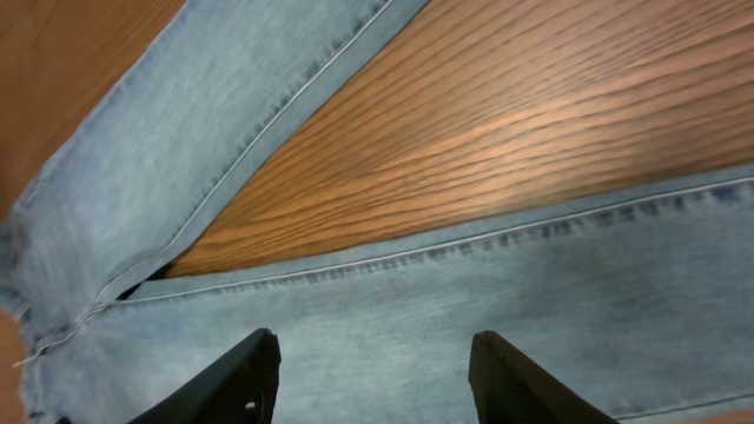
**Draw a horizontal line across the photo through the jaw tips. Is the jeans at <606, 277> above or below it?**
Above

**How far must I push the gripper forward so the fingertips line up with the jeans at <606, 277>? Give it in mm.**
About 128 mm

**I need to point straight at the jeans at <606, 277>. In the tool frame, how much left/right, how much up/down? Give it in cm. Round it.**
14 cm to the right and 7 cm down

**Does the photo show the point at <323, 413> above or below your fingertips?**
Below

